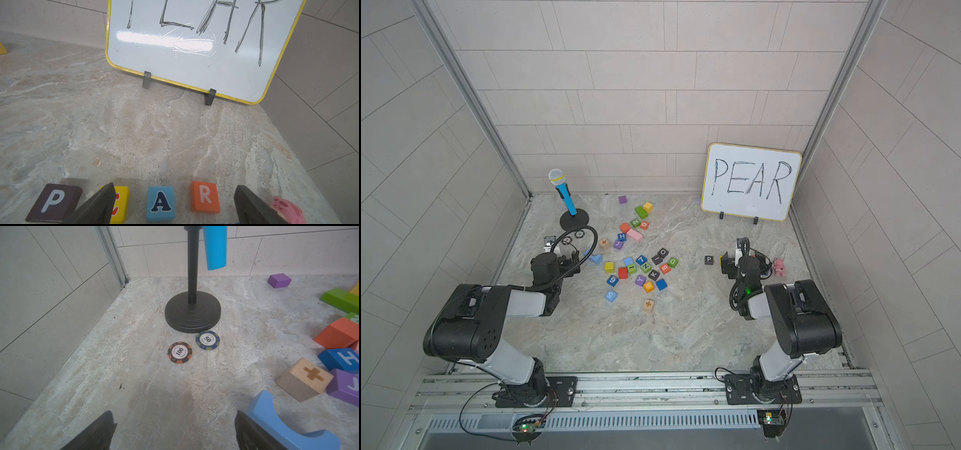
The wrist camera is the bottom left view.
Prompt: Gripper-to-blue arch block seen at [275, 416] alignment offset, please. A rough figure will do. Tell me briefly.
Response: Correction is 9 cm right and 2 cm down.

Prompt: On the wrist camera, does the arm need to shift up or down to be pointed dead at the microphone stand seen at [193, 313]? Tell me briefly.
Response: Up, in the camera frame.

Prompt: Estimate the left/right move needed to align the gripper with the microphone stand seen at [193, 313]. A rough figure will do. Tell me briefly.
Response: About 4 cm right.

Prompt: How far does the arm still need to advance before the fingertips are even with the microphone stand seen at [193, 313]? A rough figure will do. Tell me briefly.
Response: About 17 cm.

